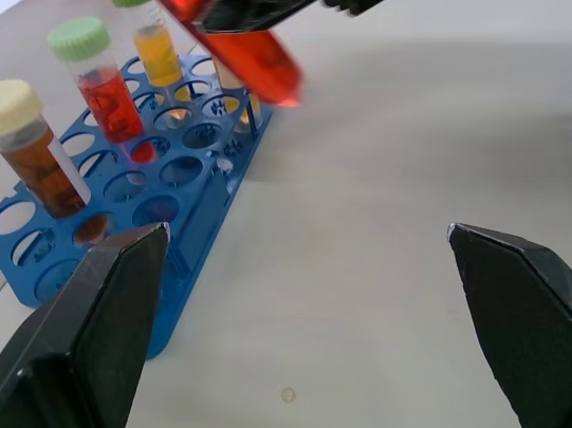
> what is distance of the brown tube at pixel x=28, y=146 to the camera
A rough figure will do.
That's 212 mm.
> The spot at x=153, y=144 nearer to the lens than the spot at x=450, y=237?
no
> From the camera's point of view, is the spot at x=191, y=99 more than 100 mm away?
yes
> Depth to the spot at x=541, y=258, please. A rough figure will do.
That's 74 mm.
> Which is further off, the spot at x=547, y=416 or the spot at x=94, y=81?
The spot at x=94, y=81 lies farther out.
> Let me know the depth of the spot at x=501, y=260. A rough figure will do.
81 mm or so.
> Give an estimate of the distance between the brown tube at pixel x=28, y=146 and the spot at x=450, y=237. A rough figure will do.
They're about 210 mm apart.
